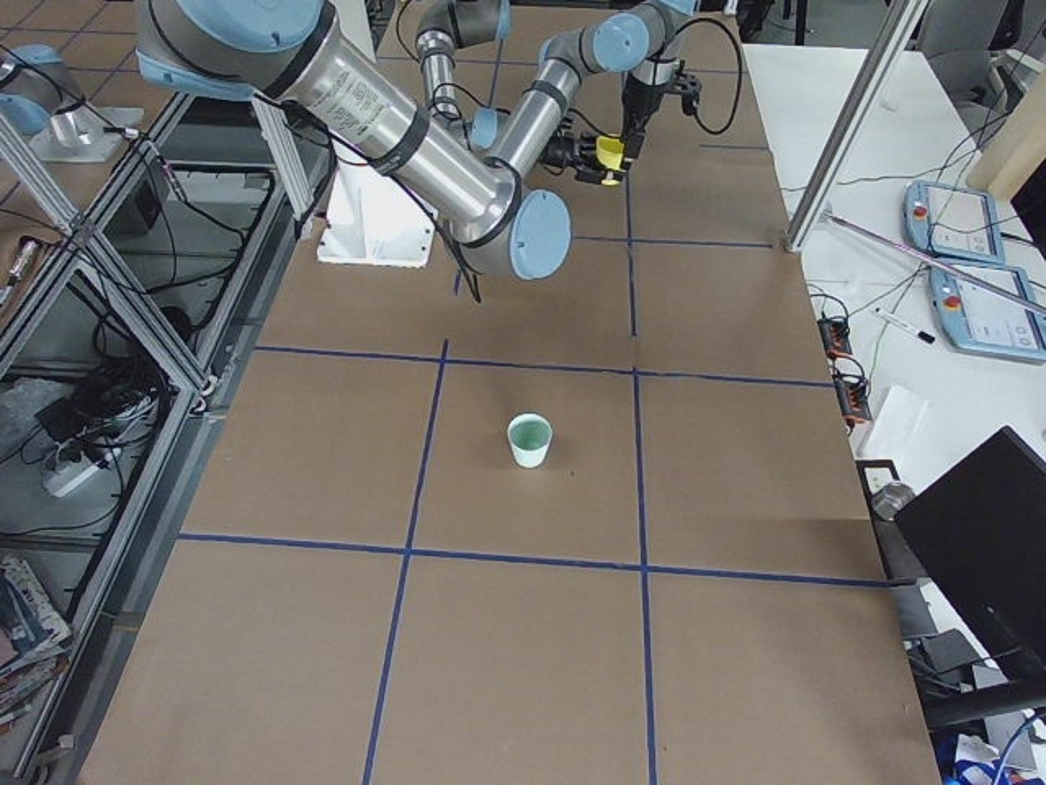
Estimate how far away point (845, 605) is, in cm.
96.8
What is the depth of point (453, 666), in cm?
92.1
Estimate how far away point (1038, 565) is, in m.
0.757
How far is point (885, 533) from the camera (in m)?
1.066
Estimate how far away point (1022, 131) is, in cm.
156.2
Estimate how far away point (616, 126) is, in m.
1.161
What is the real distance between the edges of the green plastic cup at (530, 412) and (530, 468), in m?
0.102
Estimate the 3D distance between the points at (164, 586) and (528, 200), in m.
0.845
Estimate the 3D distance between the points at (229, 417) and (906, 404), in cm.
139.6
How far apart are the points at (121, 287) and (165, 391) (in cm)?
47.7
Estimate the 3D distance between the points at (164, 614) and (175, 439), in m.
1.215
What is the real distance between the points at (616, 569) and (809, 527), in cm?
35.0
